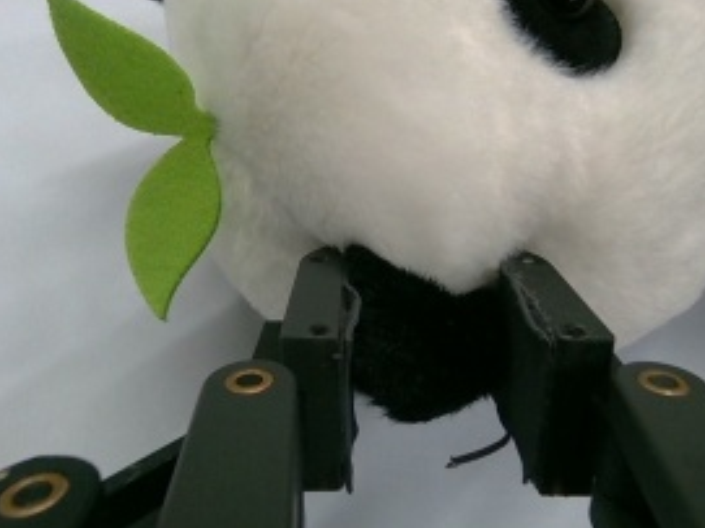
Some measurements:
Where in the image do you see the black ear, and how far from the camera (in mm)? x=425, y=342, 106 mm
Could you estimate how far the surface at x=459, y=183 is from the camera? approximately 112 mm
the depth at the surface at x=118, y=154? approximately 176 mm
